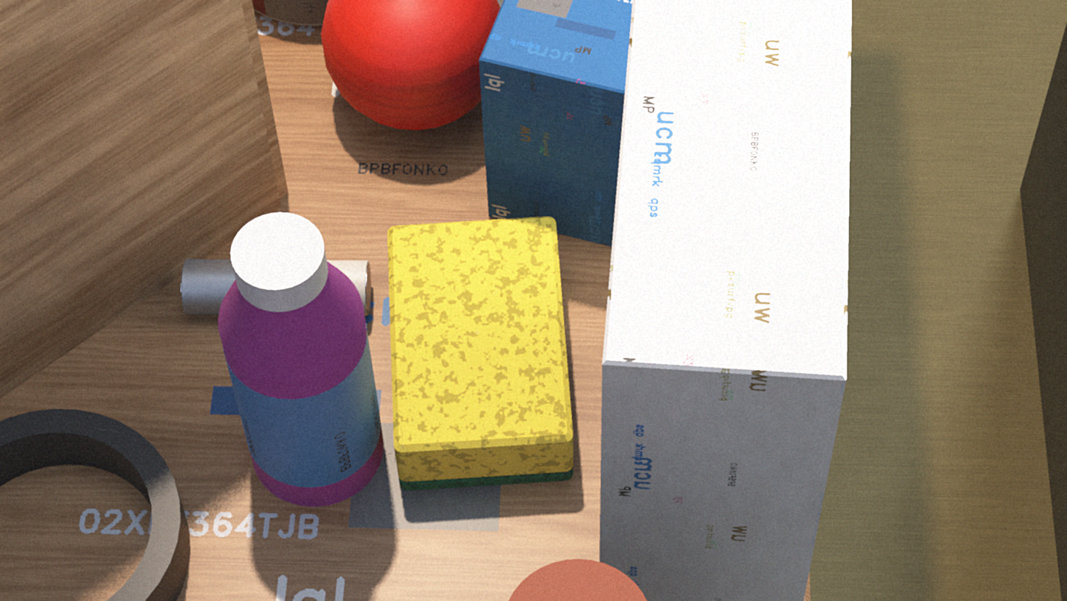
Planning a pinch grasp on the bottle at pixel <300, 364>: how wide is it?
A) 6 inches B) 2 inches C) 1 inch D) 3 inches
B

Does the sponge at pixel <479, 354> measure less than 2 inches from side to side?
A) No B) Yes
A

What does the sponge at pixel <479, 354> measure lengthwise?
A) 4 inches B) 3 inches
A

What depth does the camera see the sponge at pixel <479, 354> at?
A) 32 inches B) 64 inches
A

